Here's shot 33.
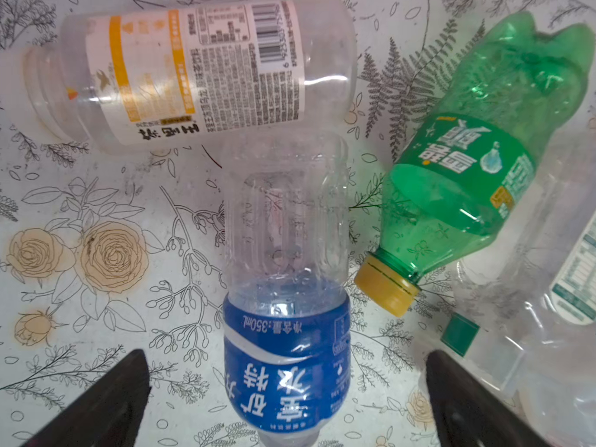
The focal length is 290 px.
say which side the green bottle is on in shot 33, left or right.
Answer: Right.
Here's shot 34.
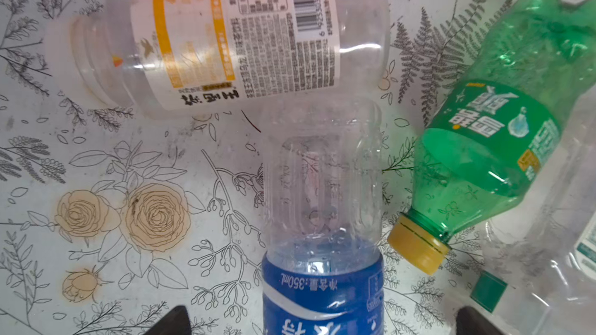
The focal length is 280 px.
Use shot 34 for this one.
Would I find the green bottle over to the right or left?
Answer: Right.
